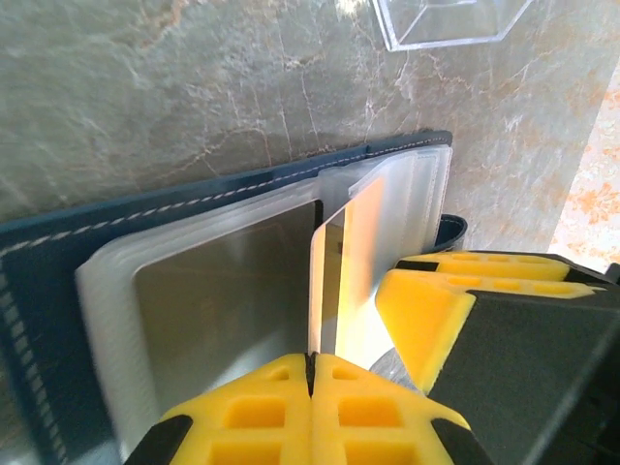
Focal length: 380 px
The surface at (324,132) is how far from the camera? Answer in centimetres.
10.8 centimetres.
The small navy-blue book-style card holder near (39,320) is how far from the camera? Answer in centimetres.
6.5 centimetres.
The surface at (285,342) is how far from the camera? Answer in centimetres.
11.6 centimetres.
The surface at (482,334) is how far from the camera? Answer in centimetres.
10.7 centimetres.
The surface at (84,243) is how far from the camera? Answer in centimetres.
6.7 centimetres.
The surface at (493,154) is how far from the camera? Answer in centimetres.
22.4 centimetres.
